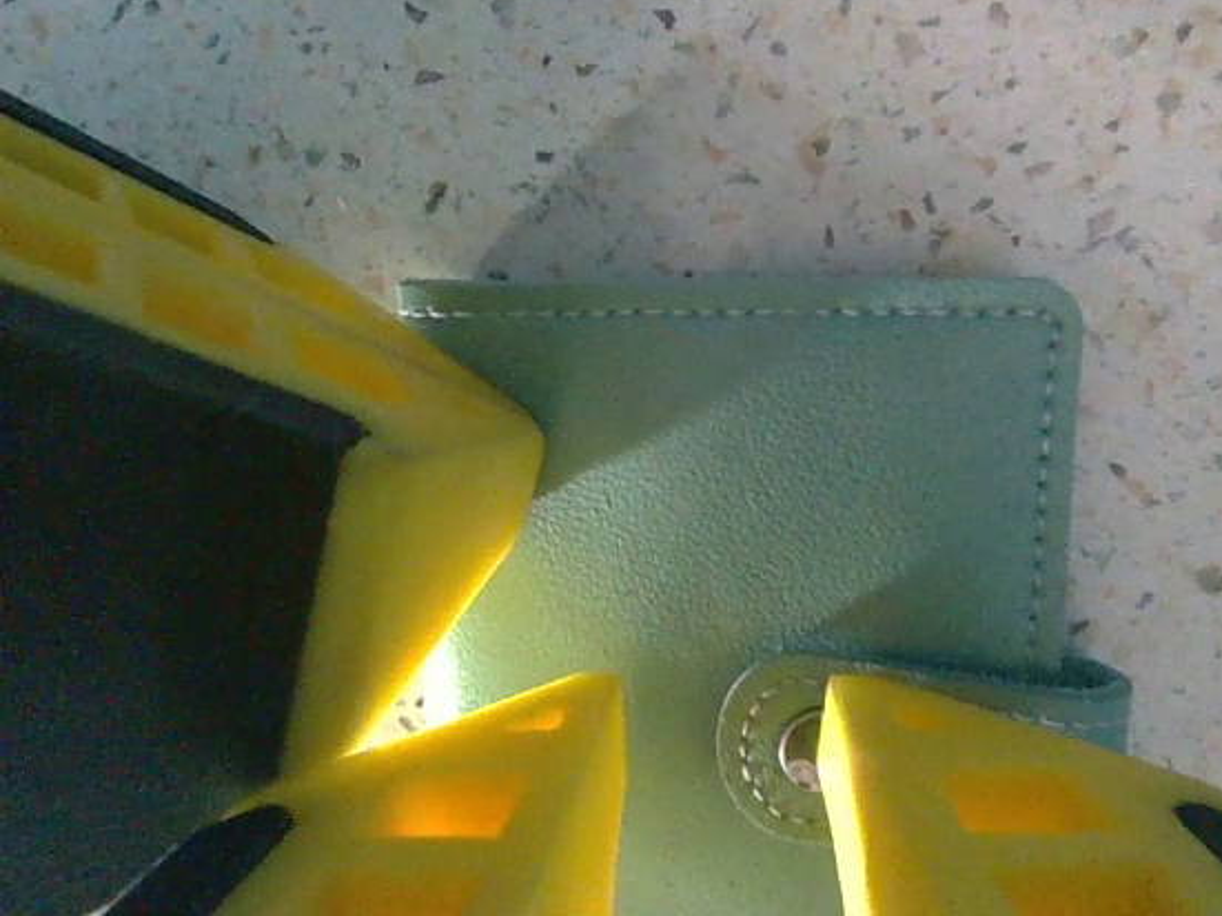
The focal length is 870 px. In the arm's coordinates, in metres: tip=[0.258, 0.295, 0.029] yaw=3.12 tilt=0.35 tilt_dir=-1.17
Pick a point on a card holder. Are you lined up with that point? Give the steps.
Card holder: pixel (777, 451)
Where the gripper would land: (731, 694)
Offset right in the image ≈ 0.005 m
Offset up in the image ≈ 0.028 m
Image right, in the arm's axes = (cos(yaw), sin(yaw)) = (cos(3.12), sin(3.12)) = (-1.000, 0.022)
Image up, in the arm's axes = (-sin(yaw), cos(yaw)) = (-0.022, -1.000)
Move = offset right × image right + offset up × image up = 0.005 × (-1.000, 0.022) + 0.028 × (-0.022, -1.000) = (-0.006, -0.028) m
Target = tip + move = (0.258, 0.295) + (-0.006, -0.028) = (0.252, 0.267) m
Length of the move = √((-0.006)² + (-0.028)²) = 0.029 m
Lined up (within 0.02 m)? 0.029 ≥ 0.02, so no
